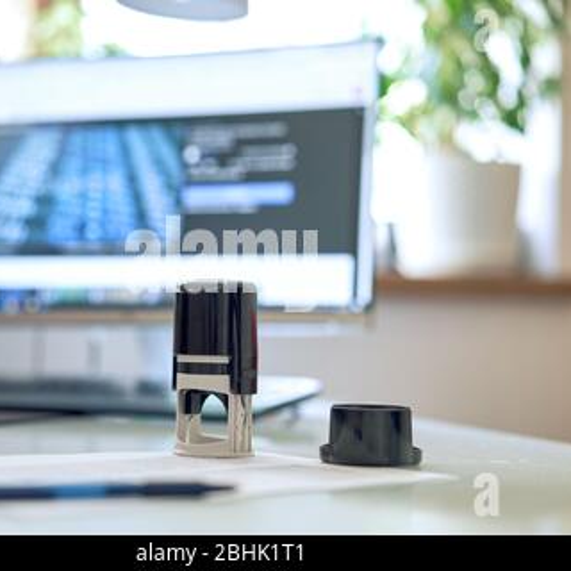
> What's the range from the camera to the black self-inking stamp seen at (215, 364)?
1.133 m
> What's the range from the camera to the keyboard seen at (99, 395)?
1.591 m
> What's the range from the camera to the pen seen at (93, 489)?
0.978 m
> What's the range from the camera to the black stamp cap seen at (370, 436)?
1.104 m
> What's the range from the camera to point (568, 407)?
1.890 m
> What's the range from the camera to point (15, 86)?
1.727 m
